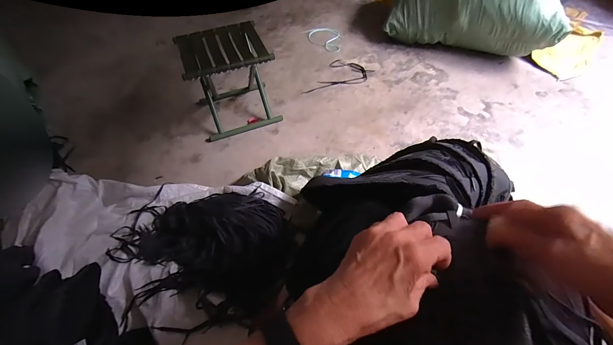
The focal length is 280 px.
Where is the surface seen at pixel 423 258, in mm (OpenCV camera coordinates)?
(96, 71, 233)

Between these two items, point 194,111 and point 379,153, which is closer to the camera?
point 379,153

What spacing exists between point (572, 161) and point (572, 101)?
39.3 centimetres

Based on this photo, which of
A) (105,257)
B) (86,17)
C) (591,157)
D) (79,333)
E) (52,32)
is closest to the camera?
(79,333)

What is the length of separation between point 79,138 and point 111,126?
13.1 centimetres

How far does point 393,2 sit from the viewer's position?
1425 mm

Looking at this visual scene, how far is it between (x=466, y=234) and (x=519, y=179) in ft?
3.282

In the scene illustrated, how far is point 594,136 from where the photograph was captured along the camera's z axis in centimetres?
113.1

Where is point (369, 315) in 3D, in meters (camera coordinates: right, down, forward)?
(0.049, 0.111, 0.218)

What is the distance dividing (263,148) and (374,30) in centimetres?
107.4

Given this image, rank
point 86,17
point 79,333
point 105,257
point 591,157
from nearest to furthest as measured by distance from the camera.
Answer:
point 79,333, point 105,257, point 591,157, point 86,17

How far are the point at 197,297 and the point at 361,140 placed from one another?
0.767m

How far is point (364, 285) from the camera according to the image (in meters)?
0.226

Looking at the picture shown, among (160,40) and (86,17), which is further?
(160,40)

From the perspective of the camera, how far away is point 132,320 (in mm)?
746

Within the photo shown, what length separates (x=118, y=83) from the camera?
1270mm

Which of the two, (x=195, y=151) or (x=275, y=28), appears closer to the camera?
(x=195, y=151)

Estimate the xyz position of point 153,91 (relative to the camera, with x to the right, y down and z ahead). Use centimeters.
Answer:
(-69.4, -36.7, 127.6)

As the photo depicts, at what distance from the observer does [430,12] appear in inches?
53.34

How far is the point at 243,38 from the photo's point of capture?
3.412 ft

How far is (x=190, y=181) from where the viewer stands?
40.10 inches

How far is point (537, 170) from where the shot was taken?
1.056 metres

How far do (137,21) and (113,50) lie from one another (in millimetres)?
237
